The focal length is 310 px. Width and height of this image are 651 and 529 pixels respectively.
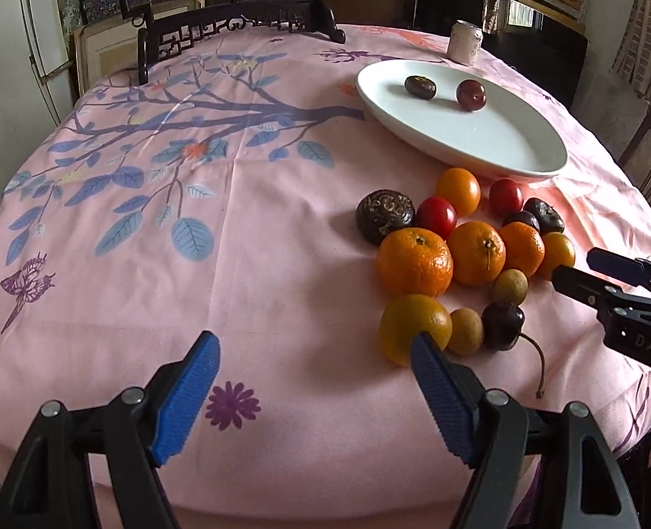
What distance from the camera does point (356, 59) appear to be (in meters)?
0.406

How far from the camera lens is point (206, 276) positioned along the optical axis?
7.01 inches

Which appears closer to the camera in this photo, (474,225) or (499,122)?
(474,225)

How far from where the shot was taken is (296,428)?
130mm

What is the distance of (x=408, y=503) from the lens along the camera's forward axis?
0.356ft

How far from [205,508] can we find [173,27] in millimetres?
626

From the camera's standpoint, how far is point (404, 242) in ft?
0.531

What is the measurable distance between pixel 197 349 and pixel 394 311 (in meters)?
0.089

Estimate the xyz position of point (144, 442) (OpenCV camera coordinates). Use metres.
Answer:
(-0.042, 0.043, 0.056)

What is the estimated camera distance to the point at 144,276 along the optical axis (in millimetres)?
173

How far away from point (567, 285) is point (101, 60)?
1.604 meters

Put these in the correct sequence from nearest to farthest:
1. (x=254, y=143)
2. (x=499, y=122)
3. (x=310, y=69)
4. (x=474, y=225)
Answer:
1. (x=474, y=225)
2. (x=254, y=143)
3. (x=499, y=122)
4. (x=310, y=69)

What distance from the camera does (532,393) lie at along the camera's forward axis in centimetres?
14.2

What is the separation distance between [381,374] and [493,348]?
6.6cm

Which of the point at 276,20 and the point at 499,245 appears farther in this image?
the point at 276,20

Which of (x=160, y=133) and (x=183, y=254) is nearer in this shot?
(x=183, y=254)

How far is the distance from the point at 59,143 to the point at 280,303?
1.209 ft

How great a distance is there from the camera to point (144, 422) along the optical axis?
0.204 feet

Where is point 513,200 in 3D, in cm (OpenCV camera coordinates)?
(15.0, -4.9, 21.0)

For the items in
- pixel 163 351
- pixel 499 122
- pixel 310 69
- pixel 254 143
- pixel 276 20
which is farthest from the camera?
pixel 276 20

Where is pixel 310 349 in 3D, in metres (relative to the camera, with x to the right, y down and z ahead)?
(-0.008, 0.044, 0.156)

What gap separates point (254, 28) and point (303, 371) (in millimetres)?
658

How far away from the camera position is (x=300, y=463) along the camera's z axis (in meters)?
0.120
